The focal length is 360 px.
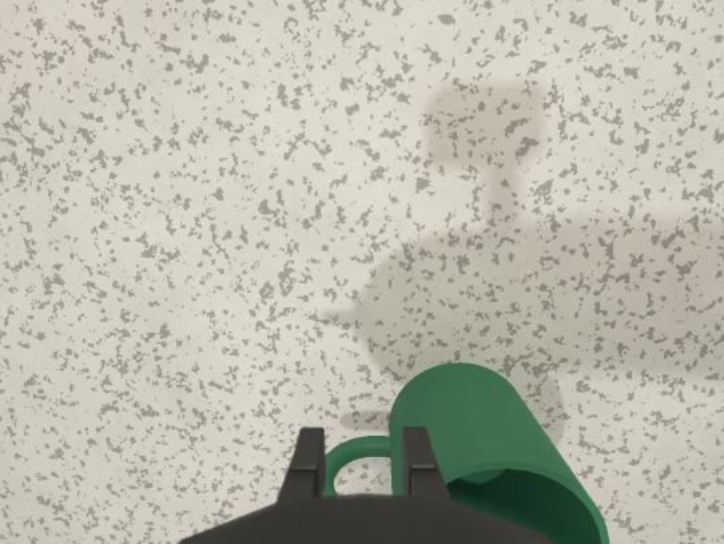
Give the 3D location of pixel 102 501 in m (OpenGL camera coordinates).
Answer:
(-0.162, -0.143, -0.237)

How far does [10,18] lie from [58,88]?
39mm

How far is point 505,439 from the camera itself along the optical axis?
144mm

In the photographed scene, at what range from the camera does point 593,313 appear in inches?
7.72

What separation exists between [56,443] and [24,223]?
0.438 feet

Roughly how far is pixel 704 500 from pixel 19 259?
0.416 meters

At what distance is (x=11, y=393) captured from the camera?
223mm

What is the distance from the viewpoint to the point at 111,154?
0.618 feet

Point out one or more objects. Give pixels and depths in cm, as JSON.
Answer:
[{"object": "mug", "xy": [485, 439], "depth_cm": 14.4}]

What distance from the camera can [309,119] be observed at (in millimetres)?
180

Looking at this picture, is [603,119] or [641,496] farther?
[641,496]

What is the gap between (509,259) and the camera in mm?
192

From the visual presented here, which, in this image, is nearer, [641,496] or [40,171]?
[40,171]

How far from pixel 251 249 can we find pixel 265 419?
0.101m

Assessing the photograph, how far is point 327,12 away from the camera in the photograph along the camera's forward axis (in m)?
0.169

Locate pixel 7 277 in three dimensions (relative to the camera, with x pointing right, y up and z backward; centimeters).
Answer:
(-19.9, -0.2, -20.6)

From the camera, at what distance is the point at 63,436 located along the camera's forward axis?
227 millimetres
